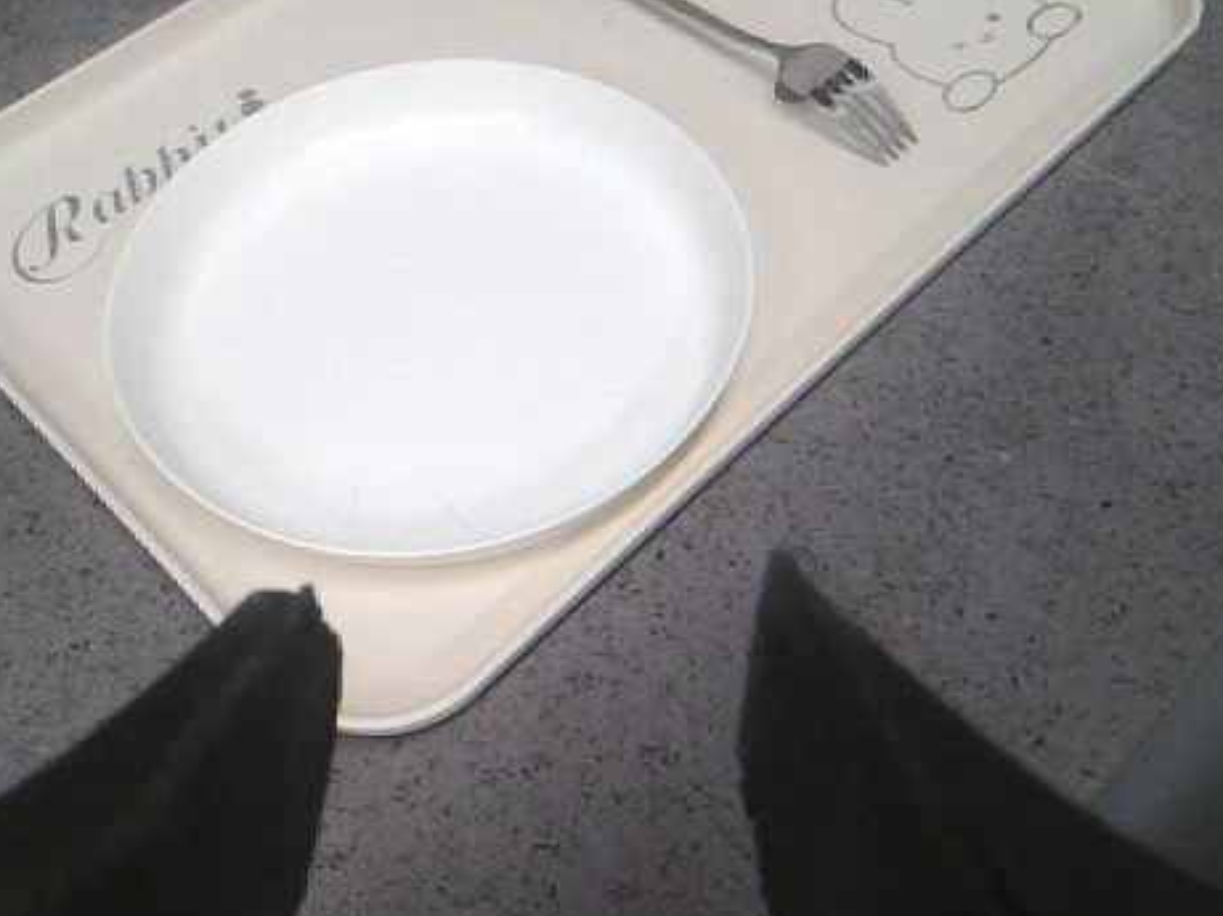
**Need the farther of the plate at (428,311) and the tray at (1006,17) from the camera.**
I think the tray.

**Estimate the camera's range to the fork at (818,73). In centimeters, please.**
Somewhere near 43.2 cm.

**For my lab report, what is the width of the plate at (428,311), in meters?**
I'd estimate 0.180 m.

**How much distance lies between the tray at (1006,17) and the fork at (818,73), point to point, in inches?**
That's roughly 2.9 in.

